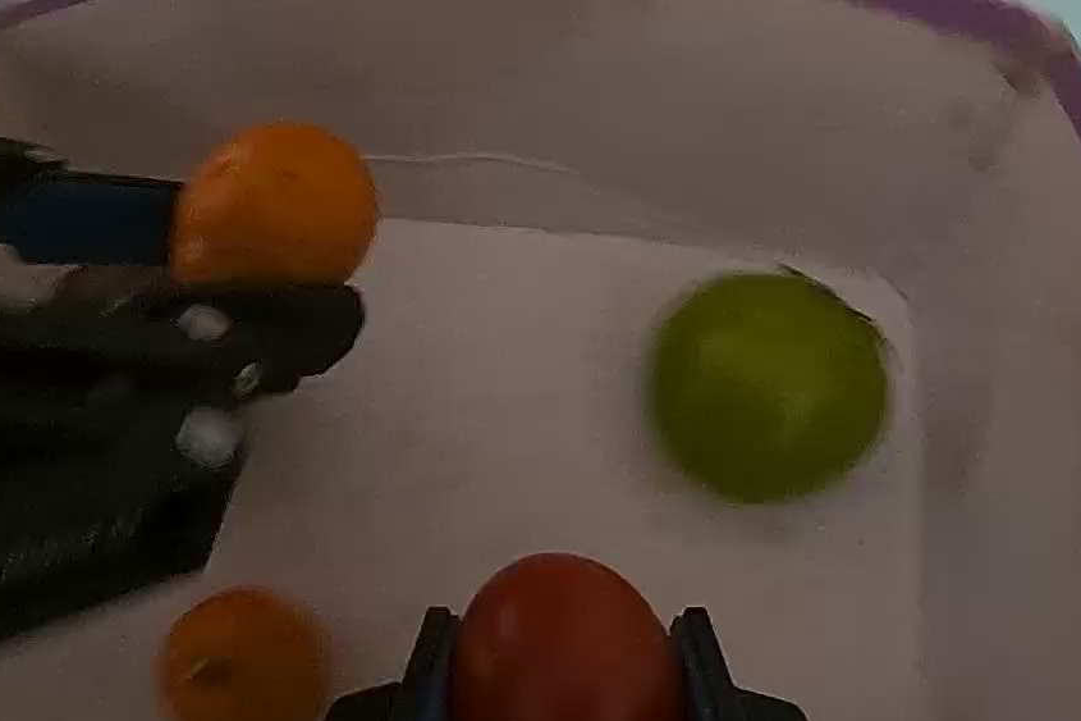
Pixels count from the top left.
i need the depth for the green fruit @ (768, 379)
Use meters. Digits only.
0.168
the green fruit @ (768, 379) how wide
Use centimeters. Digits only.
5.6
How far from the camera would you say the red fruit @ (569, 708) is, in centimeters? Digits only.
10.0
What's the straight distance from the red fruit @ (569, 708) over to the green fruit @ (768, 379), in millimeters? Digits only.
95
